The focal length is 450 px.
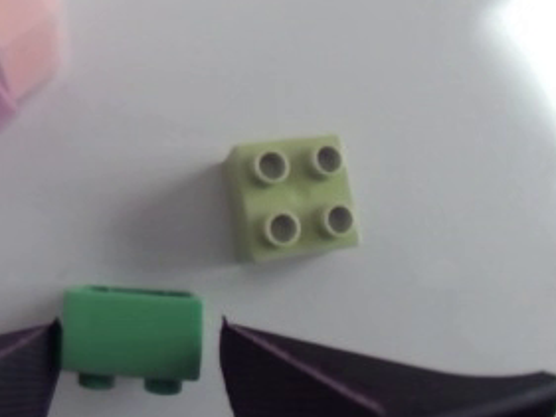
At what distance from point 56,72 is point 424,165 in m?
0.13

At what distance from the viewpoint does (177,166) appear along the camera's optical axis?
130mm

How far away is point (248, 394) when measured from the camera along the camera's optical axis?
0.09 meters

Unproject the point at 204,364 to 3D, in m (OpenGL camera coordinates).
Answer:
(-0.020, -0.046, -0.125)

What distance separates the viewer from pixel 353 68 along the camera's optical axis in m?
0.15

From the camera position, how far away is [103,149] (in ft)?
0.41

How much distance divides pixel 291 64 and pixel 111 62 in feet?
0.19

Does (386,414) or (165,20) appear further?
(165,20)

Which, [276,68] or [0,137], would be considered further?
[276,68]

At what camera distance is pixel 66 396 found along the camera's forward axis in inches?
4.42

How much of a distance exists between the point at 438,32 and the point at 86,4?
13.5 cm

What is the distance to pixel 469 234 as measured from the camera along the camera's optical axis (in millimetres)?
157

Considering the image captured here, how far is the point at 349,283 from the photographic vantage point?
0.14 metres

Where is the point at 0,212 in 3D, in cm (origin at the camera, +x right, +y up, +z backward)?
(-8.0, -0.1, -11.3)

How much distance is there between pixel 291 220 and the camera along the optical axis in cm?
11.5

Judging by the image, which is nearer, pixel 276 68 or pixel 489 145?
pixel 276 68

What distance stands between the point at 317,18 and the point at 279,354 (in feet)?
0.39
